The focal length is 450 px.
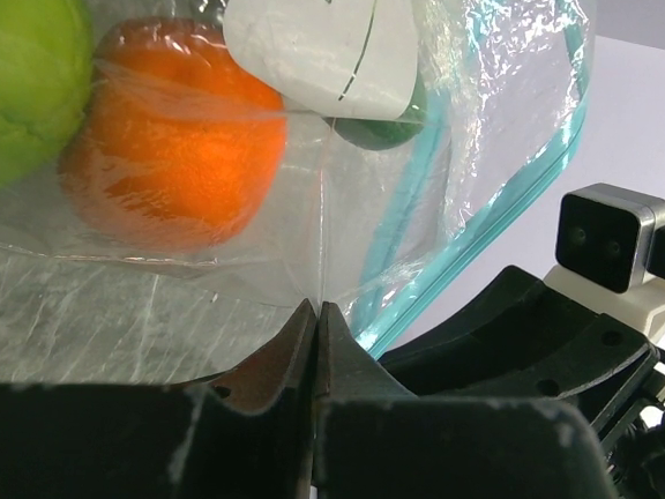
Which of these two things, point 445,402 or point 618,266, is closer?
point 445,402

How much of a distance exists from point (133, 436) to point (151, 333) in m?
0.290

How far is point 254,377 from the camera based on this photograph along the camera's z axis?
0.083 metres

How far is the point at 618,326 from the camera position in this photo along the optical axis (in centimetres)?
17.3

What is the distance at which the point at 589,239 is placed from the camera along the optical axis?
0.211 m

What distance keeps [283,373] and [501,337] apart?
0.147 metres

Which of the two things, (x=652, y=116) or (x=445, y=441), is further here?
(x=652, y=116)

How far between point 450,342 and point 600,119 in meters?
0.770

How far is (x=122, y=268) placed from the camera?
0.250 m

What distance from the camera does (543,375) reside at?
168 mm

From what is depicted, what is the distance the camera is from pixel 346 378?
0.083m

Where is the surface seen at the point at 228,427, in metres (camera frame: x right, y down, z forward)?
(-0.010, 0.017, 0.042)

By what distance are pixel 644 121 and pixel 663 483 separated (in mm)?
753

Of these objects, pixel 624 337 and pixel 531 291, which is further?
pixel 531 291

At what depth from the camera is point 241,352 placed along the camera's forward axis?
0.473 metres

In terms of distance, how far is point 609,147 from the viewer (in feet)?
2.530

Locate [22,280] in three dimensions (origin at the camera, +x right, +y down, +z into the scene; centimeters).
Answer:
(-13.2, 1.3, 19.2)

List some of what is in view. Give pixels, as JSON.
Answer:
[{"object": "teal zipper", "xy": [501, 220]}, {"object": "green apple", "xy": [17, 81]}]
